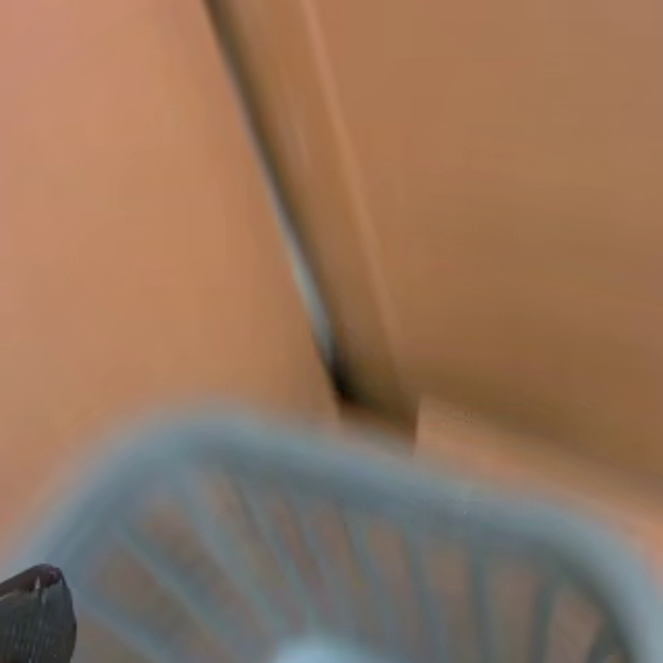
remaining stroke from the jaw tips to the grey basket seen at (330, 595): 0.276 m
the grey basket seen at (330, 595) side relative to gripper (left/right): left
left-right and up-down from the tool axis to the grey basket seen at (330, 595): 0.056 m left, 0.274 m down
